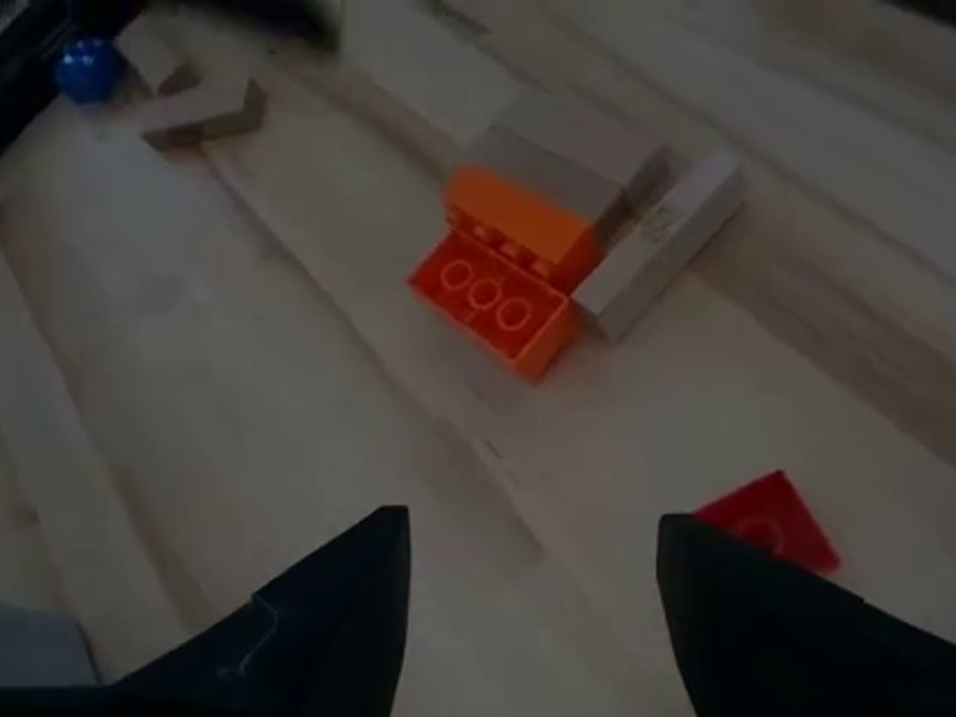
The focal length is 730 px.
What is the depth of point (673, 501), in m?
0.25
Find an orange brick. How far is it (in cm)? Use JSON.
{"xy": [515, 222], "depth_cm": 27.7}
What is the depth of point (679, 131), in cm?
30.0
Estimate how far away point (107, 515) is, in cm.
34.6
